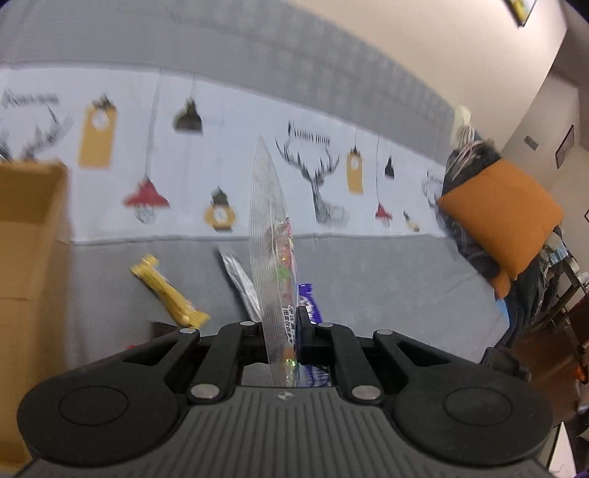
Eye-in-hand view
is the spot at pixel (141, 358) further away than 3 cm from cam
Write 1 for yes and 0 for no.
1
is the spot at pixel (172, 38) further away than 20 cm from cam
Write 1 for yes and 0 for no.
1
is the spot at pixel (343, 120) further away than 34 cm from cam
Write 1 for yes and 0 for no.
1
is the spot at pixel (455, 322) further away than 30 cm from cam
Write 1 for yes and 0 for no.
1
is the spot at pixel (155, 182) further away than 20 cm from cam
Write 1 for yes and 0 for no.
1
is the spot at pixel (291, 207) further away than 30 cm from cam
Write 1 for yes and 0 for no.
1
